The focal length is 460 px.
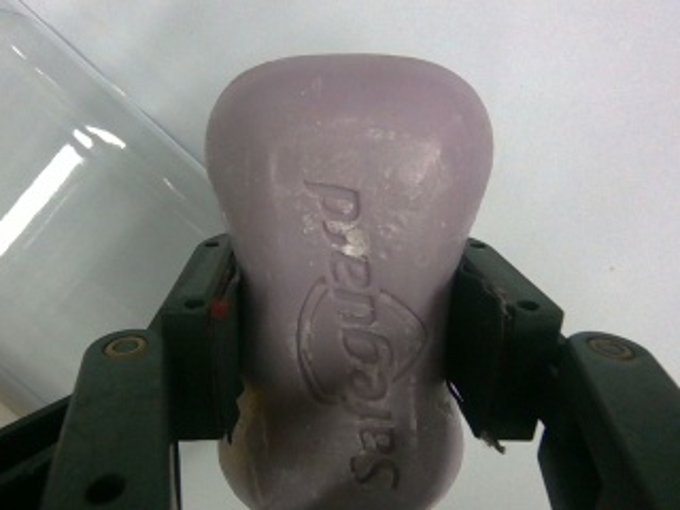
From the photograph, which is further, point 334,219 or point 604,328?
point 604,328

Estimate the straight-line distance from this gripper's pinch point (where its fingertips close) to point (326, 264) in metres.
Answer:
0.043

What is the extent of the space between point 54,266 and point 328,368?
117 millimetres

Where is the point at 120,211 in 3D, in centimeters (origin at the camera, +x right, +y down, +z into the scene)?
(-7.2, -1.4, 14.4)

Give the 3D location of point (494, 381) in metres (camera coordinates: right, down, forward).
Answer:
(0.023, 0.019, 0.071)

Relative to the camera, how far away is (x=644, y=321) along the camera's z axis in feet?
0.584

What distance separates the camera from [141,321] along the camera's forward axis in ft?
0.487

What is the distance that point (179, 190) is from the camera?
14.7 centimetres

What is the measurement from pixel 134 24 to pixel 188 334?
122 mm

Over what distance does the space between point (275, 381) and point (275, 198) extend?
29 millimetres

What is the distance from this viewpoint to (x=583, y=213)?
17.0cm

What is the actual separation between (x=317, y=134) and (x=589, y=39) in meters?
0.145

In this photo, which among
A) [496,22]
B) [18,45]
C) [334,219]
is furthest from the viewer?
[496,22]

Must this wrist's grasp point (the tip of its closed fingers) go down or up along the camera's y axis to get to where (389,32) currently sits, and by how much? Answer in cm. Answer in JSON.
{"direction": "up", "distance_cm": 7.5}

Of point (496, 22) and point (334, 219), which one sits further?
point (496, 22)

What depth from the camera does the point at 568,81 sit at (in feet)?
0.543

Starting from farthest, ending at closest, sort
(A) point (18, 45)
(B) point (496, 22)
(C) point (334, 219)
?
(B) point (496, 22) > (A) point (18, 45) > (C) point (334, 219)

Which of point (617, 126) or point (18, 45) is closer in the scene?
point (18, 45)

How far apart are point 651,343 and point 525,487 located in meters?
0.070

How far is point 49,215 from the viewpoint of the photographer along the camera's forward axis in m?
0.141

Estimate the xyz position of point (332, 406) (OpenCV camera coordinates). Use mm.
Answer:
(-1, 24, 72)

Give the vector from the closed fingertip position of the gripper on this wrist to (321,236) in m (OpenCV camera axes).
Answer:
(-0.002, -0.005, -0.044)

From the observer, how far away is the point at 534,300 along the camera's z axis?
0.232 feet

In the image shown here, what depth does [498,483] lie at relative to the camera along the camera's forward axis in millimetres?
175

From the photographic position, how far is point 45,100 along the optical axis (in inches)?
5.42

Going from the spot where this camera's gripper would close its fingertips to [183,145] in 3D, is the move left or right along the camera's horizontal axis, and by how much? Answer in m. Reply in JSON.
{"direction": "left", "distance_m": 0.050}

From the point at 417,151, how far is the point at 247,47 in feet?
0.340
